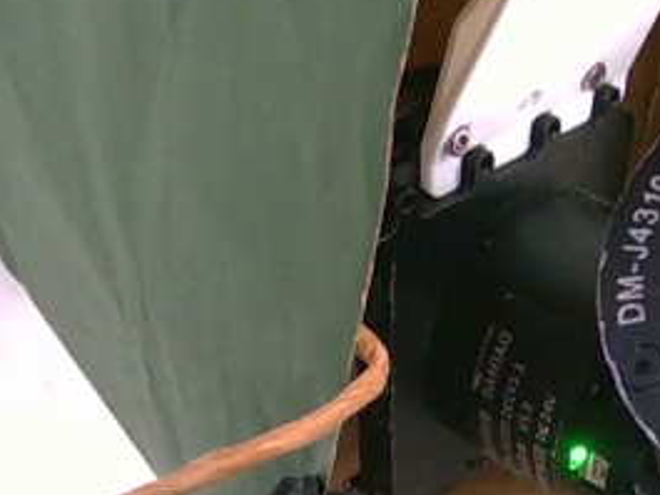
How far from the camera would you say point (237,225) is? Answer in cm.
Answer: about 15.8 centimeters
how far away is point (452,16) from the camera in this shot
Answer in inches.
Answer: about 6.9 inches
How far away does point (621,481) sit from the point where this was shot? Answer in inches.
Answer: about 6.3 inches
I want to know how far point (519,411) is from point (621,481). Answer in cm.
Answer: about 2.3 centimeters
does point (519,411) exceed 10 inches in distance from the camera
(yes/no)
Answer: no
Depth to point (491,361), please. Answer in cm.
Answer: about 17.8 centimeters
